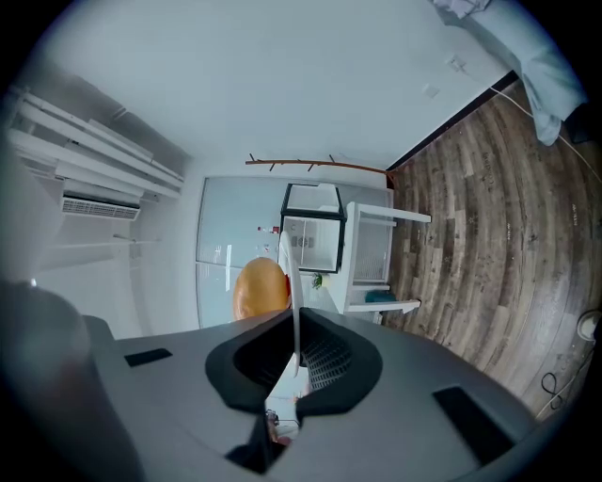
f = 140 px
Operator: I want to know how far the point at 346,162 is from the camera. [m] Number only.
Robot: 1.497
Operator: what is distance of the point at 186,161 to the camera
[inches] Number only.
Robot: 58.2
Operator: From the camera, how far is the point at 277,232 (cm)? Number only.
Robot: 118.4
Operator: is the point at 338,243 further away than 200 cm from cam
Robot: no
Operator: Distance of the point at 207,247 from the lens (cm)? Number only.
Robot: 152.2
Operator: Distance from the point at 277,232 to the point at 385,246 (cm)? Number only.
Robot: 122.2
